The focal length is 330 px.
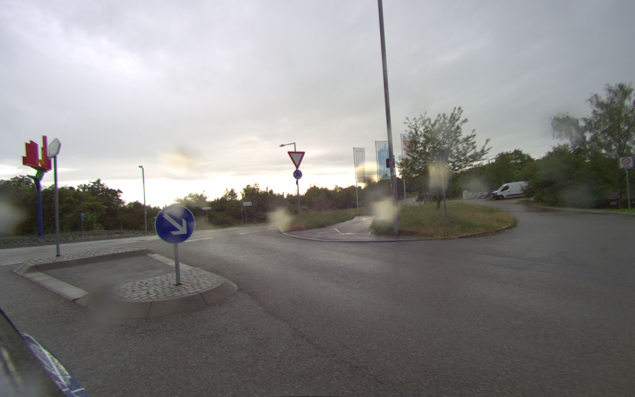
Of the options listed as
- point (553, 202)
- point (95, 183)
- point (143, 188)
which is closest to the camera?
point (553, 202)

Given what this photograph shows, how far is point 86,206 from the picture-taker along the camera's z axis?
44.5 meters

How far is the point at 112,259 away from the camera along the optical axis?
822 cm

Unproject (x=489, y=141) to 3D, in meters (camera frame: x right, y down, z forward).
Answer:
(11.85, -3.67, 22.13)

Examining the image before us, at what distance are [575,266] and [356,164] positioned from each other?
32.6 meters

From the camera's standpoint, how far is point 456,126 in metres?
23.6

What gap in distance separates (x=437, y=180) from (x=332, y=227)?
33.8 ft

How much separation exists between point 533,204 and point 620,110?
12.3m

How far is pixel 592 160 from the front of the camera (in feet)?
114

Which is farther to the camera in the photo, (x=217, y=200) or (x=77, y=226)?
(x=217, y=200)

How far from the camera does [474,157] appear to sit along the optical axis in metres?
21.3

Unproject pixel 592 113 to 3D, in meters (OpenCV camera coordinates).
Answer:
(30.97, -9.05, 36.51)

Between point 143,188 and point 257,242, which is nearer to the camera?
point 257,242

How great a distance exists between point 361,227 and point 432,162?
441 inches

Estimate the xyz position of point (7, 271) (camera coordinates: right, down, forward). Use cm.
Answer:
(-693, 162, 748)

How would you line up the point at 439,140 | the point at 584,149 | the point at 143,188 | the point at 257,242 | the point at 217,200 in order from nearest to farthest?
the point at 257,242
the point at 439,140
the point at 584,149
the point at 143,188
the point at 217,200

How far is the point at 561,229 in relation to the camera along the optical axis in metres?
11.8

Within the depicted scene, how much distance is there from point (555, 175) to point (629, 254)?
97.5ft

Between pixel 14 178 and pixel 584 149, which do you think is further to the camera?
pixel 14 178

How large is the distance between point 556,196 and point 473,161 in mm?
16450

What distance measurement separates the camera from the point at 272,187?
69504mm

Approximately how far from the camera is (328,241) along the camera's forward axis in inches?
399

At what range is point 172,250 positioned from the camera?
9.78m
